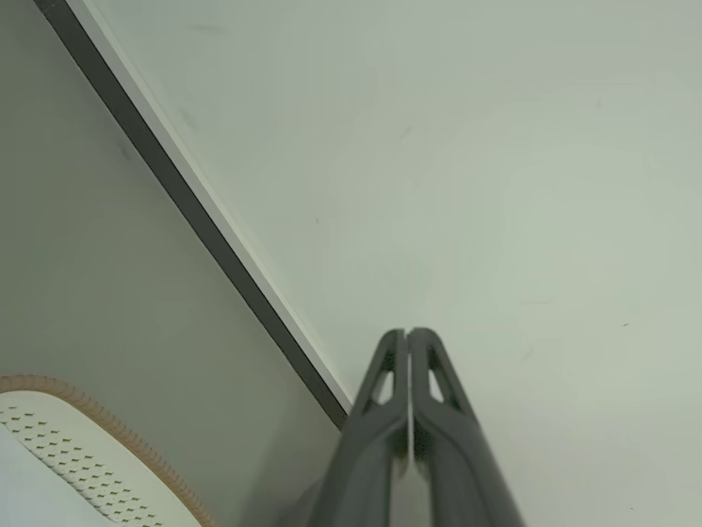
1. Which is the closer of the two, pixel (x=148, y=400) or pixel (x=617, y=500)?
Pixel (x=148, y=400).
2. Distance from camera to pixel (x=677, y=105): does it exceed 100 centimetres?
No.
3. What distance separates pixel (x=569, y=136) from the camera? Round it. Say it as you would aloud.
Fifty-eight centimetres.
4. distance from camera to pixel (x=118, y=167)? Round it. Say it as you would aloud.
Sixty-eight centimetres.
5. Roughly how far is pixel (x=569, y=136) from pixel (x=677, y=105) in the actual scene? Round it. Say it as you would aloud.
Thirteen centimetres.
